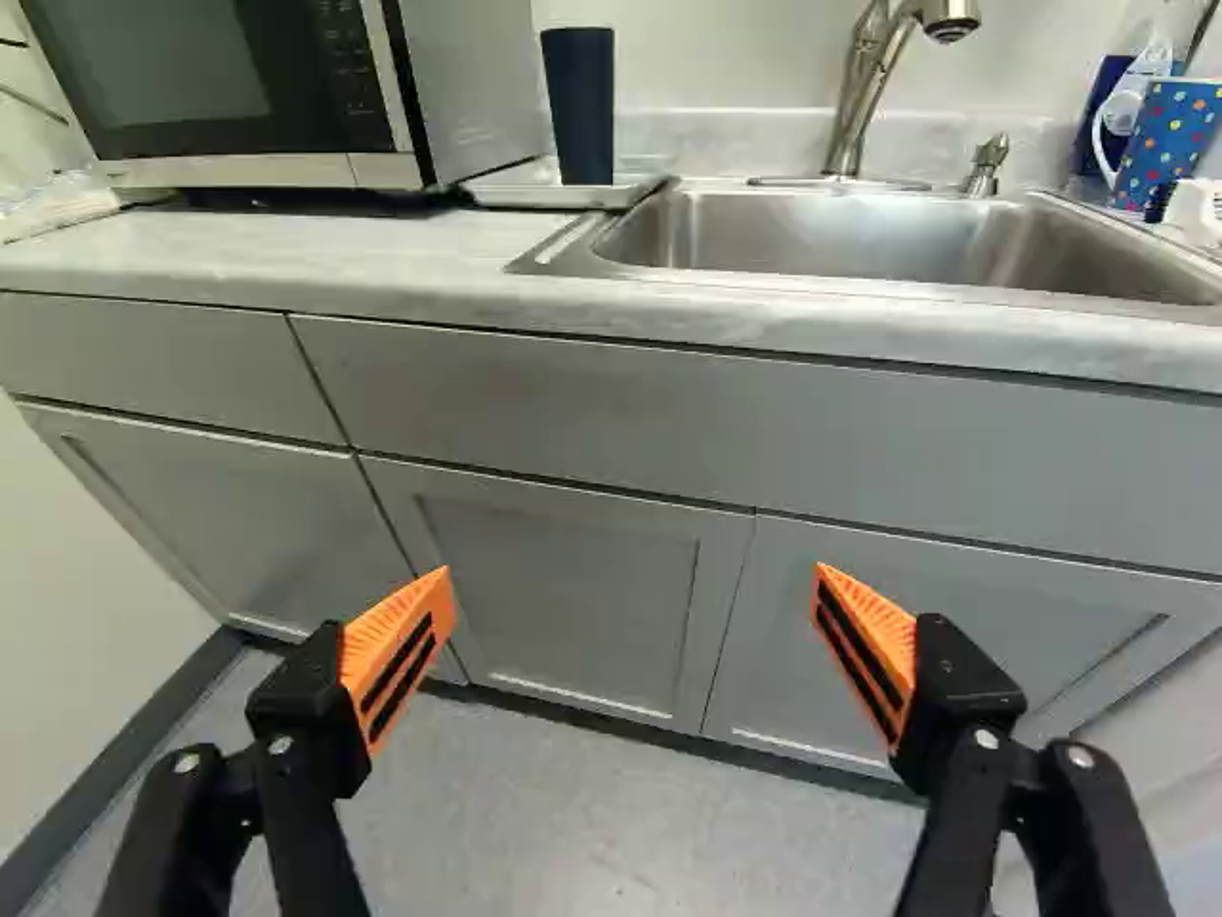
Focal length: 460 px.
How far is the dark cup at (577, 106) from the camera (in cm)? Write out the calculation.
Actual size ≈ 7.5 cm
Endpoints: (550, 106), (611, 106)
Apparent size = 611 − 550 = 61 px
Depth = focal length × actual size ÷ apparent size = 460 × 7.5 ÷ 61 = 56.6 cm
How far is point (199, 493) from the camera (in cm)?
66.9
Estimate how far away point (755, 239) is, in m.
0.702
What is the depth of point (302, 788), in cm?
9.5
